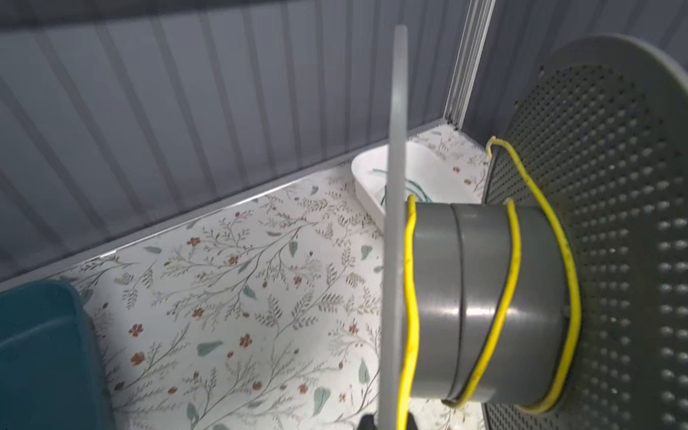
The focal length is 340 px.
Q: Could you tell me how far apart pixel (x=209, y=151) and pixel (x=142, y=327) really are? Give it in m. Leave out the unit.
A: 0.272
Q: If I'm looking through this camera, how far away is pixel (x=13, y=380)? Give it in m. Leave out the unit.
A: 0.431
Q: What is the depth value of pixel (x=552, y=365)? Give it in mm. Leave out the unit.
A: 102
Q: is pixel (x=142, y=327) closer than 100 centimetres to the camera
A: Yes.
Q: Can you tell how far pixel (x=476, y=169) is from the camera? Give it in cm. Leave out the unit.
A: 70.9
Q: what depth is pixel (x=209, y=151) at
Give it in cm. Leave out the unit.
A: 60.5
